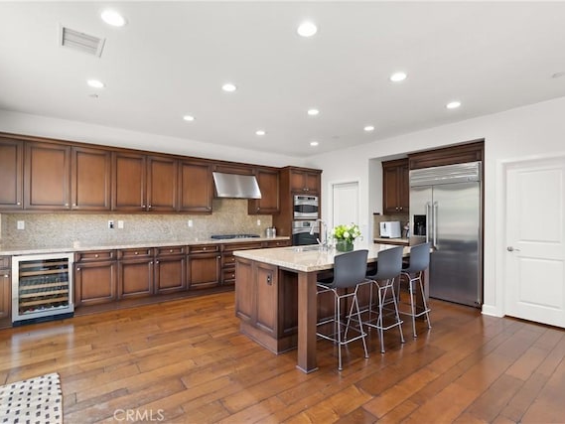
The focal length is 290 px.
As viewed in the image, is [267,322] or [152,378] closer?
[152,378]

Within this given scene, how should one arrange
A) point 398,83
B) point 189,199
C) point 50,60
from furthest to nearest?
point 189,199 > point 398,83 > point 50,60

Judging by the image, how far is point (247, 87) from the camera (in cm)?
316

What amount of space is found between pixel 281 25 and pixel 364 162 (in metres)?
4.05

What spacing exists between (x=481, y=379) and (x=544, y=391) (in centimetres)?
41

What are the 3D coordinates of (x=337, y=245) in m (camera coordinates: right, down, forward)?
(0.64, 0.40, 3.42)

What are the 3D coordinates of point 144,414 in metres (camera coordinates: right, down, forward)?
(-0.92, 1.35, 1.91)

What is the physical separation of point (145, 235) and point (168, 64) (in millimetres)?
3157

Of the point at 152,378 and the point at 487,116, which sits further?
the point at 487,116

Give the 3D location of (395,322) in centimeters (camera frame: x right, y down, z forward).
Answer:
(144, 141, 374)

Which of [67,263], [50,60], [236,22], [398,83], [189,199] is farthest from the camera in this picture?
[189,199]

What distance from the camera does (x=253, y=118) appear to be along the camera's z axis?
4.19m

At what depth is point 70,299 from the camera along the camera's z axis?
3.73 m

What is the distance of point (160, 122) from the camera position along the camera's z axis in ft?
14.3

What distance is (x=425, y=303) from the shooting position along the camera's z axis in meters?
3.84

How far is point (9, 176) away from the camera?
362cm

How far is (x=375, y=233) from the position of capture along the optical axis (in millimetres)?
5873

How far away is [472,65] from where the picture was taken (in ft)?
8.86

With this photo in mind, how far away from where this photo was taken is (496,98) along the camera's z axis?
351 centimetres

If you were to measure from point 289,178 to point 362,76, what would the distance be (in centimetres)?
337

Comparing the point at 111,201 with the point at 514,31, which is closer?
the point at 514,31

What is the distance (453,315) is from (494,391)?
1889 mm

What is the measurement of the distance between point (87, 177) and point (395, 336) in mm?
4600
